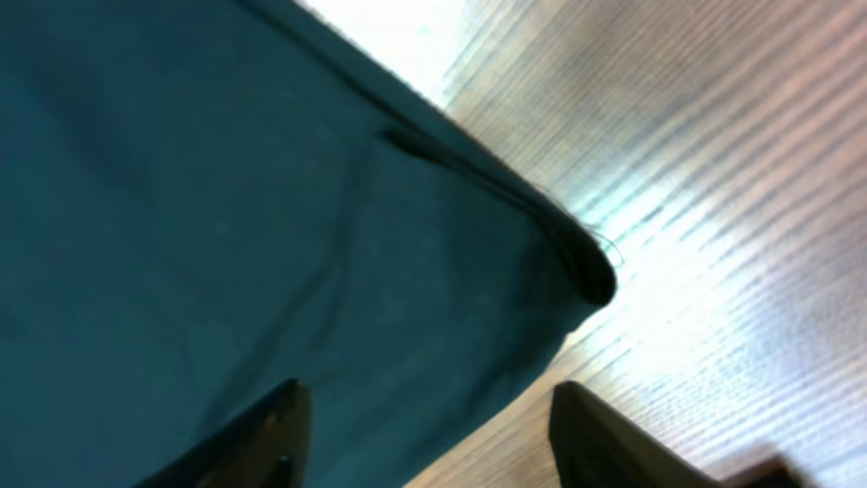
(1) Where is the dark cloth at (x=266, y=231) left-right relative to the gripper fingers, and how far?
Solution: left by 0.081 m
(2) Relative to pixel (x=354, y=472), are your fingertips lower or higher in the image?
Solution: higher
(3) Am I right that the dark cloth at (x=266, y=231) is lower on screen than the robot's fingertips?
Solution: nope
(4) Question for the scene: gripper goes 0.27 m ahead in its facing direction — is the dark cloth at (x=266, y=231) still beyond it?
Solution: nope
